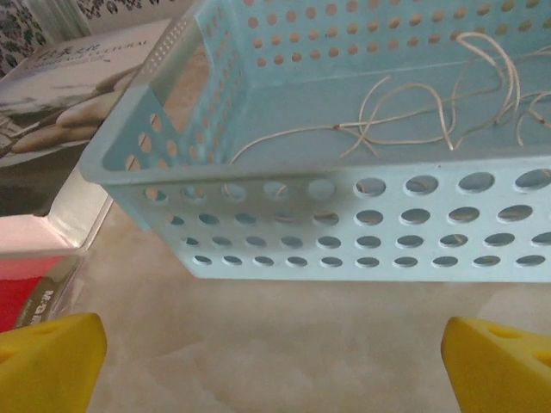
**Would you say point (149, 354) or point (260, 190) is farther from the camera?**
point (149, 354)

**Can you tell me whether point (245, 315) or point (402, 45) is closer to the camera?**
point (245, 315)

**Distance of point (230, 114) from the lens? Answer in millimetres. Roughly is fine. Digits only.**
248

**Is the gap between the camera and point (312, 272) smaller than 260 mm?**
Yes

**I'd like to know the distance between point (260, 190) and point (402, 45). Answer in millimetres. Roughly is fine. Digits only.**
216

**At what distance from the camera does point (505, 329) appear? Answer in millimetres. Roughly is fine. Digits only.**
82

